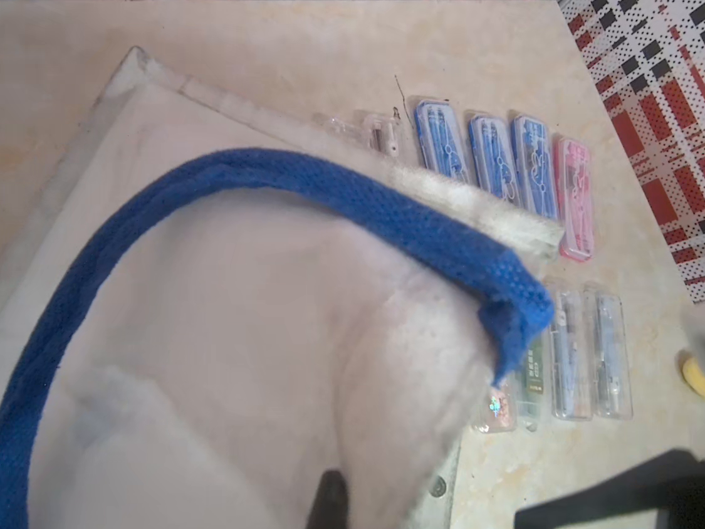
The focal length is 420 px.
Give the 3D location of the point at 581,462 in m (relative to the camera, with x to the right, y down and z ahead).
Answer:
(0.248, 0.200, 0.464)

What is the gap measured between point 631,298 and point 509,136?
10.29 inches

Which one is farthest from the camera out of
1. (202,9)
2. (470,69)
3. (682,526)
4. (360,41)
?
(470,69)

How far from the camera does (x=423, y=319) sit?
0.10 meters

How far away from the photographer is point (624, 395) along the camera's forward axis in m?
0.50

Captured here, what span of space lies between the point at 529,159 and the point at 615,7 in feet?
1.14

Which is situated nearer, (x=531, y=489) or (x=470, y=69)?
(x=531, y=489)

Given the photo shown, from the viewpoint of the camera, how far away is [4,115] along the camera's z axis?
327 mm

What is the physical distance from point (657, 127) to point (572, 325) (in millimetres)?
386

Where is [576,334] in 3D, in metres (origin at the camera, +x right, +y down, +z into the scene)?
(0.261, 0.076, 0.497)

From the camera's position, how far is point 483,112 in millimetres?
543

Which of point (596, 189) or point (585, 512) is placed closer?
point (585, 512)

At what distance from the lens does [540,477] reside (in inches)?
17.30

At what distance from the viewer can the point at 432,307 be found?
0.317 ft

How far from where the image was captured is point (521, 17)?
62.9 centimetres

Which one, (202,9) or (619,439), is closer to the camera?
(202,9)

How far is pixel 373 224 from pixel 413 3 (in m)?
0.54

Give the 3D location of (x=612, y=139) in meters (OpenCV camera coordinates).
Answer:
(0.395, -0.179, 0.641)

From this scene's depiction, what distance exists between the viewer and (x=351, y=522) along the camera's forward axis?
7.6 centimetres

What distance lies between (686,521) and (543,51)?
62.0cm

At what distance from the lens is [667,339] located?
57.5 cm

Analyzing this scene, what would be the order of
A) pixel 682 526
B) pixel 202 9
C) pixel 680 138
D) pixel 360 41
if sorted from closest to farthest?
pixel 682 526 < pixel 202 9 < pixel 360 41 < pixel 680 138

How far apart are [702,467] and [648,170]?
0.65 metres
